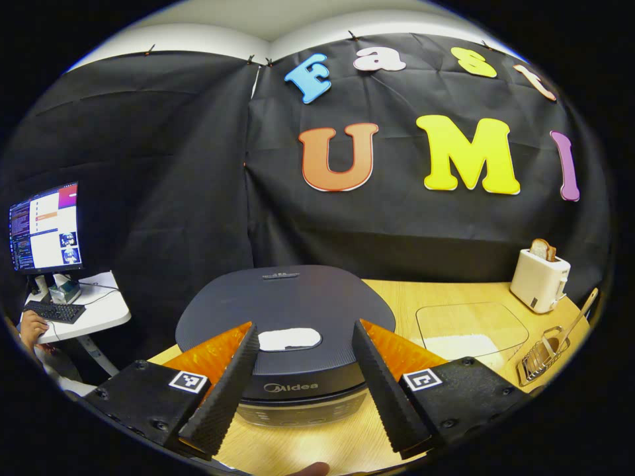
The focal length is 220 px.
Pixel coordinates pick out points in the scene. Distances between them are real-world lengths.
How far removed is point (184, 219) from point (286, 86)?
31.09 inches

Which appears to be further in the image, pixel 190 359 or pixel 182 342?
pixel 182 342

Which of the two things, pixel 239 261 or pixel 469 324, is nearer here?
pixel 469 324

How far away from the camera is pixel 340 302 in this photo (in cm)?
18.4

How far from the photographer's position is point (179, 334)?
121 mm

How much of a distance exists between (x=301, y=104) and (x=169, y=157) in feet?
1.900

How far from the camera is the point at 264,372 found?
9.8cm

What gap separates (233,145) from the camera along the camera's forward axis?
759mm

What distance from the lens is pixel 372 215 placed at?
64.9cm

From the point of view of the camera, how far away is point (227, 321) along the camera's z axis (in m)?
0.147

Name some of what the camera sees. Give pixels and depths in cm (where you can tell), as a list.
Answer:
- monitor (46, 228)
- rice container (289, 304): 18.0 cm
- toaster (539, 277)
- holder (539, 347)

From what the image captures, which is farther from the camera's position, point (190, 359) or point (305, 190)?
point (305, 190)

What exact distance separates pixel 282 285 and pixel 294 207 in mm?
566

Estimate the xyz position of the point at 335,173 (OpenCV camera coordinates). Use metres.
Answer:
(0.061, -0.249, 0.686)

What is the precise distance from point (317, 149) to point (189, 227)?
59.0 cm

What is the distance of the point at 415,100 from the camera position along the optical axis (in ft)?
1.624

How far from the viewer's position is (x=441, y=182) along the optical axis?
1.745ft

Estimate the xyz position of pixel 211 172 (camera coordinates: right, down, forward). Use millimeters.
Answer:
(-420, -296, 728)
